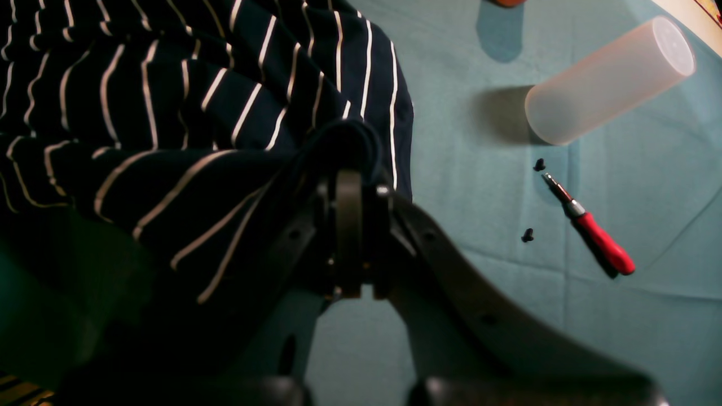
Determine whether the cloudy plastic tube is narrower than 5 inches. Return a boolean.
True
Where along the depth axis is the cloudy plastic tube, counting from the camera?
11.7 inches
